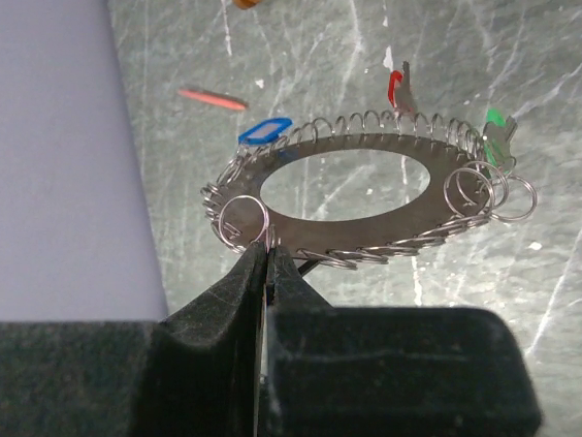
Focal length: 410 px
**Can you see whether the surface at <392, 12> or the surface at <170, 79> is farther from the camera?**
the surface at <170, 79>

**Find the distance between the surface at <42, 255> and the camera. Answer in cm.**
64 cm

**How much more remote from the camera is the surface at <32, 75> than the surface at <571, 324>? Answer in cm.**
26 cm

